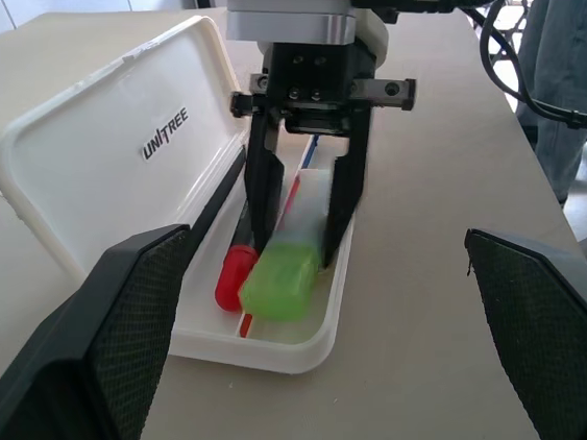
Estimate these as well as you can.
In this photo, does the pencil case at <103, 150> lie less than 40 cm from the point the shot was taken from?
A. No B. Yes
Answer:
B.
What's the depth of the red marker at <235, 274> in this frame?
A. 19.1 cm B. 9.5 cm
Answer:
A.
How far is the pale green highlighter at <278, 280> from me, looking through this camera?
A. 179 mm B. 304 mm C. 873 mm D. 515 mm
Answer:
A.
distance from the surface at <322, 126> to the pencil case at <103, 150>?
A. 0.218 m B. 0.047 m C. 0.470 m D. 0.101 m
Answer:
D.
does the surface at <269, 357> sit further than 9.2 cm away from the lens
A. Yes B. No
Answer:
A.
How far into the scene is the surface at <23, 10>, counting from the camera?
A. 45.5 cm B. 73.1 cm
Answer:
B.
